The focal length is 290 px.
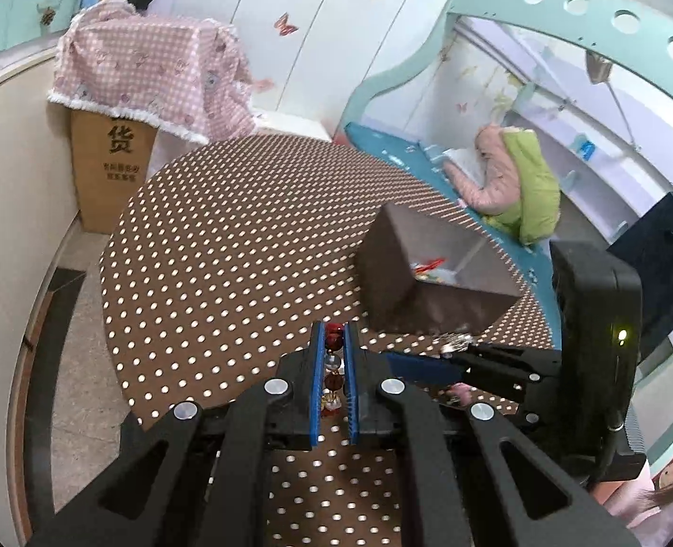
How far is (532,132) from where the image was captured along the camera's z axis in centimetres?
118.5

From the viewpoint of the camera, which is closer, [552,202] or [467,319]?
[467,319]

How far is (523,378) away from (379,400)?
0.386 feet

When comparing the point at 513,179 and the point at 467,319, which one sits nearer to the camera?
the point at 467,319

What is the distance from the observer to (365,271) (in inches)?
10.37

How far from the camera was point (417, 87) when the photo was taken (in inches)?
56.91

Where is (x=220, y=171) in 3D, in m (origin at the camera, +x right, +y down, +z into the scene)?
(-0.137, -0.118, 0.311)

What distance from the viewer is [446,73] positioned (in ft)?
4.528

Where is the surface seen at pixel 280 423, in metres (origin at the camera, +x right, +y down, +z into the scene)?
(-0.015, 0.040, 0.070)

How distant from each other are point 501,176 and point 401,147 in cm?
61.0

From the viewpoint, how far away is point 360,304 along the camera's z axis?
25.6cm

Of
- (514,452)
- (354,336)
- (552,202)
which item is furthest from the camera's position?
(552,202)

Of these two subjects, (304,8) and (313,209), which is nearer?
(313,209)

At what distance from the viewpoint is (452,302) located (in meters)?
0.222

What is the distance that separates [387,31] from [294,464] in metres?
1.754

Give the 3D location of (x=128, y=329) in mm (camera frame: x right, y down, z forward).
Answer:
(-137, 39, 156)

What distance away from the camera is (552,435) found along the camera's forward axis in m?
0.091

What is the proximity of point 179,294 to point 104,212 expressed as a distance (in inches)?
42.06

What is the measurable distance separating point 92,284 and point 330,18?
161.0cm

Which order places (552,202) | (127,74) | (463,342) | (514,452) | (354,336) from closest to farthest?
(514,452), (354,336), (463,342), (127,74), (552,202)

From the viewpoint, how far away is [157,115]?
0.650 m

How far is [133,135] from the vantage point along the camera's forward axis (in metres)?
0.692

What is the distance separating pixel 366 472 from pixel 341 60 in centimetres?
167.3
